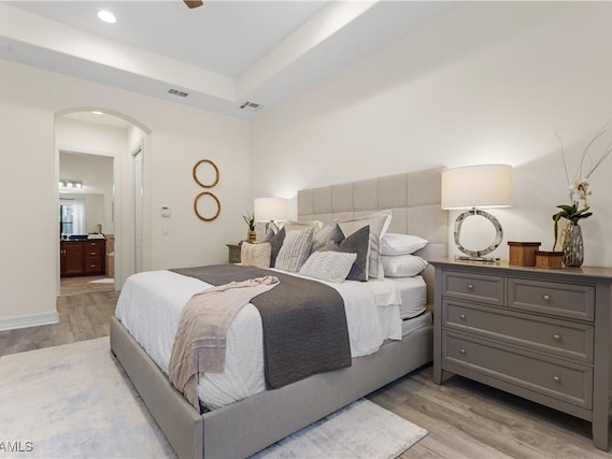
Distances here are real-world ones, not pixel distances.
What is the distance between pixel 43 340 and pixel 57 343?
0.69 ft

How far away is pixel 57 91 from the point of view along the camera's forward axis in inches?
138

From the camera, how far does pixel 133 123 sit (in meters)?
4.07

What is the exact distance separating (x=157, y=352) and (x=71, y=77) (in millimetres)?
3578

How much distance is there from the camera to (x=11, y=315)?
10.7 ft

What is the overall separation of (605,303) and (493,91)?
160 centimetres

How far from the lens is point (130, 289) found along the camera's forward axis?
2.33 metres

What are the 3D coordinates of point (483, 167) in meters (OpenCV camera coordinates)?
(1.12, -0.40, 2.02)

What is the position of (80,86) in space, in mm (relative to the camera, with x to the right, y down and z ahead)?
(-2611, -1652, 3619)

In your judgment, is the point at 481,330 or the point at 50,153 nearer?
the point at 481,330

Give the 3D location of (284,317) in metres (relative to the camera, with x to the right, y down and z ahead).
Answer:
(-0.10, 0.41, 1.49)

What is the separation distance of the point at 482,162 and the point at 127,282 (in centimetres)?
284

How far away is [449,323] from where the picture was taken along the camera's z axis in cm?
209

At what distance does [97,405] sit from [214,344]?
1158 mm

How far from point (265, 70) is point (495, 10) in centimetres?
232

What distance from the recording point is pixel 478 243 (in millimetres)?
2415

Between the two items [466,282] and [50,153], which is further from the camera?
[50,153]

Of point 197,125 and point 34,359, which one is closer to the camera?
point 34,359

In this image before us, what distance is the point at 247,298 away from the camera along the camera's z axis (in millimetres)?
1543

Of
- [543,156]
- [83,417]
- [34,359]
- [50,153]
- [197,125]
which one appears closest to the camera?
[83,417]

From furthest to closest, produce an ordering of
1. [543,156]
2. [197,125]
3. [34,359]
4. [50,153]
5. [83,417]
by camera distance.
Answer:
1. [197,125]
2. [50,153]
3. [34,359]
4. [543,156]
5. [83,417]

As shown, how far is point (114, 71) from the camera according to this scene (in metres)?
3.45

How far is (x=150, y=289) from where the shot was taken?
2005mm
